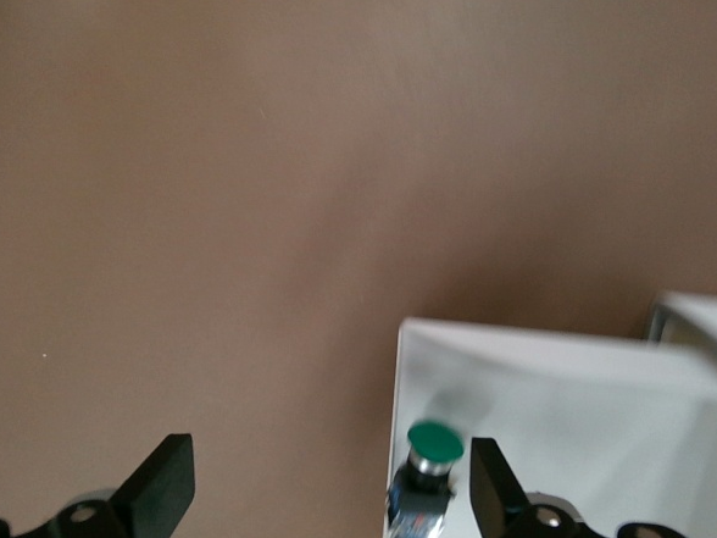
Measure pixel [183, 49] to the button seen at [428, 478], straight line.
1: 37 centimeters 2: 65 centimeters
1

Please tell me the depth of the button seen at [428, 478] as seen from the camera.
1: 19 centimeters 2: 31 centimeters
2

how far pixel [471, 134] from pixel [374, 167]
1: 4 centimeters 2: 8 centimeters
2

